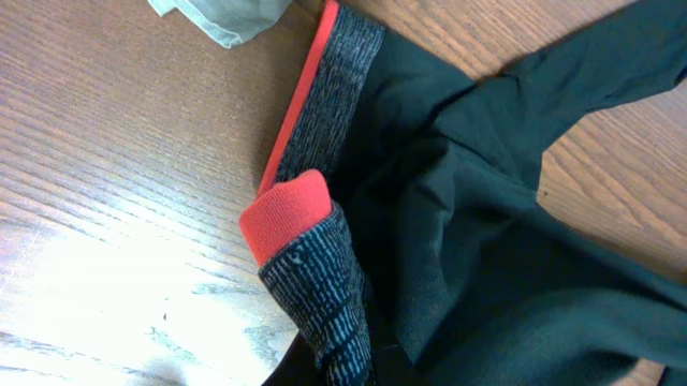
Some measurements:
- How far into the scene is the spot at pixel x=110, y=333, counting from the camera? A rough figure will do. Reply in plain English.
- The range from the camera to the spot at pixel x=110, y=333 is 0.23 m.
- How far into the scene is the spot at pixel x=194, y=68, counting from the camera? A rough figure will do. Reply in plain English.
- The range from the camera to the spot at pixel x=194, y=68 is 0.23 m.
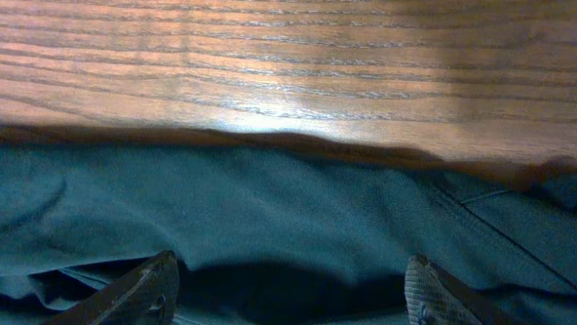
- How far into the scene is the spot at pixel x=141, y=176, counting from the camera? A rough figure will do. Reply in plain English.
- The range from the camera to the spot at pixel x=141, y=176 is 0.17 m.
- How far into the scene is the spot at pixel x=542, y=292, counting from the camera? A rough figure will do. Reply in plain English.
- The range from the camera to the spot at pixel x=542, y=292 is 0.14 m.
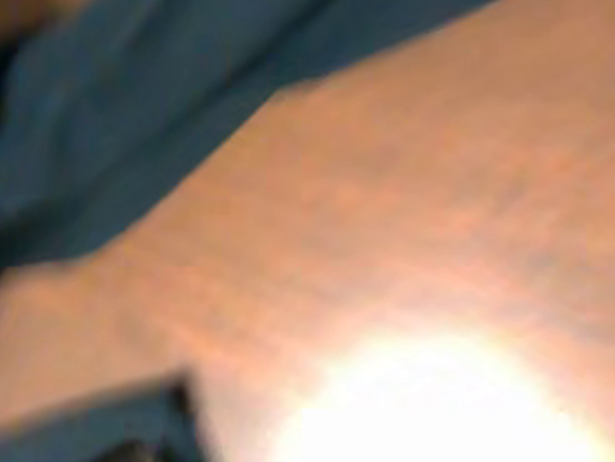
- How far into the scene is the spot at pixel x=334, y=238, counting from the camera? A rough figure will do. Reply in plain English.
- The range from the camera to the spot at pixel x=334, y=238 is 0.28 m.
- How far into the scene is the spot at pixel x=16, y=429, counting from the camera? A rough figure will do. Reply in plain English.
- The range from the camera to the spot at pixel x=16, y=429 is 0.36 m.
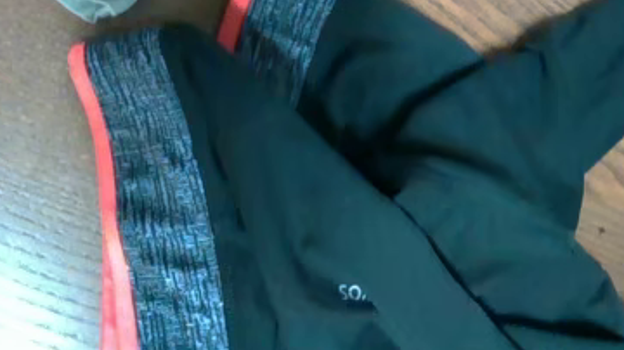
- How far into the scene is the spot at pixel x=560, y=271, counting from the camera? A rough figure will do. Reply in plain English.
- The range from the camera to the spot at pixel x=560, y=271 is 0.33 m.
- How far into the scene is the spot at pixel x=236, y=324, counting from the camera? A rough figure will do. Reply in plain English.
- The range from the camera to the spot at pixel x=236, y=324 is 0.23 m.
